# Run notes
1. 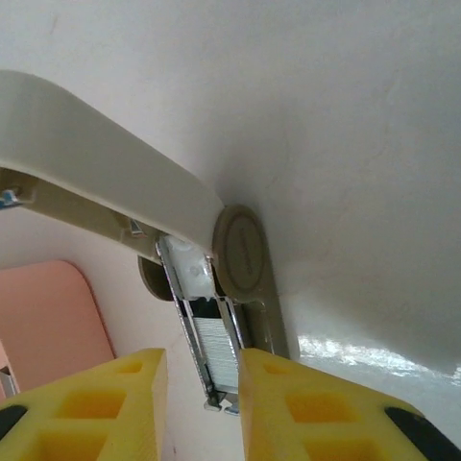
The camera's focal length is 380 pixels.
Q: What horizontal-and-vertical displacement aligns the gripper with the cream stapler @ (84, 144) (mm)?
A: 19 to the left, 58 up
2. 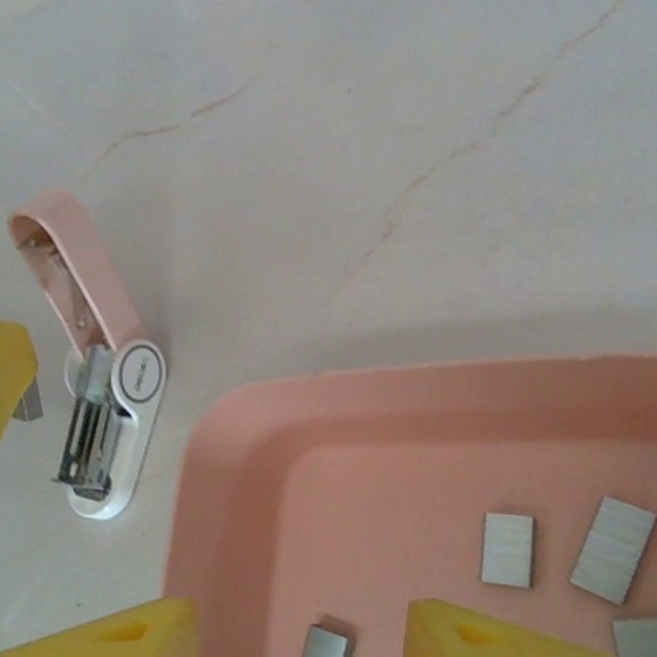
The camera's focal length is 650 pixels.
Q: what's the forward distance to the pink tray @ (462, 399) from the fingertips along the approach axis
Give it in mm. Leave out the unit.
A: 71
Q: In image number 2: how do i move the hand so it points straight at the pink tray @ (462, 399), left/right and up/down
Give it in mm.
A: 39 to the right, 2 up
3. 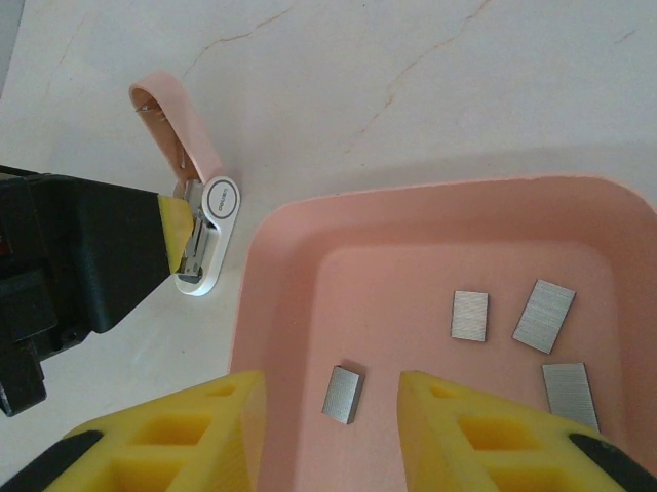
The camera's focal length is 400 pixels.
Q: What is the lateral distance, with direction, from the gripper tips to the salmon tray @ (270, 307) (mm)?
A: 25 to the left
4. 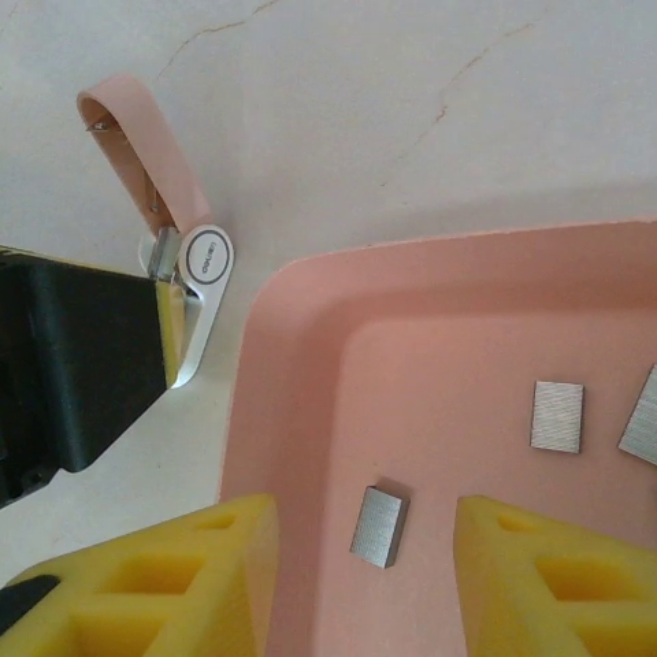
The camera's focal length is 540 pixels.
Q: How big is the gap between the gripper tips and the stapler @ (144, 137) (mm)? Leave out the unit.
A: 151
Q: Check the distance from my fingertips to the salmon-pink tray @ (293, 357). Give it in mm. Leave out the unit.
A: 76
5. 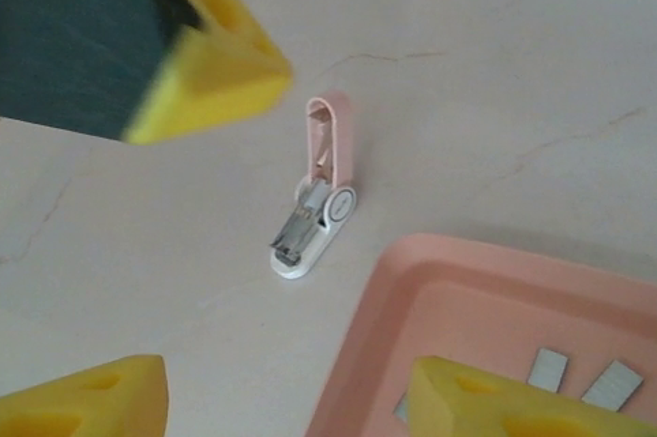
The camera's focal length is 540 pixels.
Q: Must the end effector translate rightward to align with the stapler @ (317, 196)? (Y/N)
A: Y.
